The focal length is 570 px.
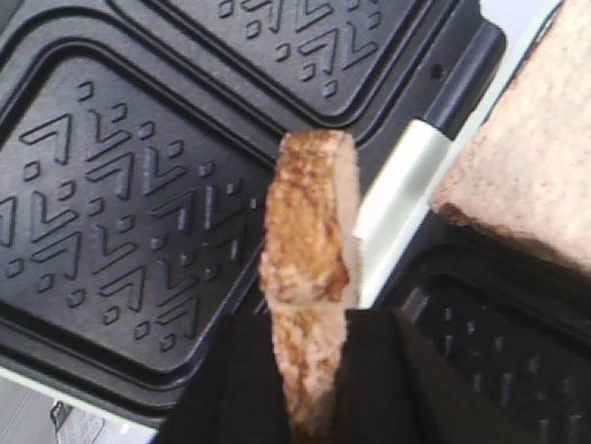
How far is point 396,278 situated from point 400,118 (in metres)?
0.07

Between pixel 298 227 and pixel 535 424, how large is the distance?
10.7 cm

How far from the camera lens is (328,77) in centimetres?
23.5

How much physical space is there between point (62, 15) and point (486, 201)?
0.16 meters

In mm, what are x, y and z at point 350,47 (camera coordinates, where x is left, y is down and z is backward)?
(-23, -73, -236)

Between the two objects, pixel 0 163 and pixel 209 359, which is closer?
pixel 209 359

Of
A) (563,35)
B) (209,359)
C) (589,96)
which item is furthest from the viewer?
(563,35)

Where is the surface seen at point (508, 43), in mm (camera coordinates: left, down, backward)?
(-95, -80, -251)

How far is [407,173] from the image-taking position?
0.792 ft

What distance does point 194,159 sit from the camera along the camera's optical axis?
0.730ft

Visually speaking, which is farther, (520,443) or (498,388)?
(498,388)

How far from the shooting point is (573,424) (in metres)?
0.16

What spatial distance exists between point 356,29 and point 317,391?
173 millimetres

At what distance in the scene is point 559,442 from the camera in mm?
158

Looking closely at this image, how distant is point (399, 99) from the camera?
0.794 ft

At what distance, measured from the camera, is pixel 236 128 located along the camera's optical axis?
225mm

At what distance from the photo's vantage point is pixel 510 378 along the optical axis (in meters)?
0.18

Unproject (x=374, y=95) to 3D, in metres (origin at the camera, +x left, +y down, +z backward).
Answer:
(-0.034, -0.054, -0.241)

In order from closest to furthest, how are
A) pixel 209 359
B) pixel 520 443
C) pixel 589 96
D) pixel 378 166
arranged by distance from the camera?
pixel 520 443 → pixel 209 359 → pixel 589 96 → pixel 378 166

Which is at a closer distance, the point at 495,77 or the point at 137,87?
the point at 137,87

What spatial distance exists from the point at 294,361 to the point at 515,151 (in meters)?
0.13

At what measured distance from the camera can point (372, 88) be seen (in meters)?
0.24

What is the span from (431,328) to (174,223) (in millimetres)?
106
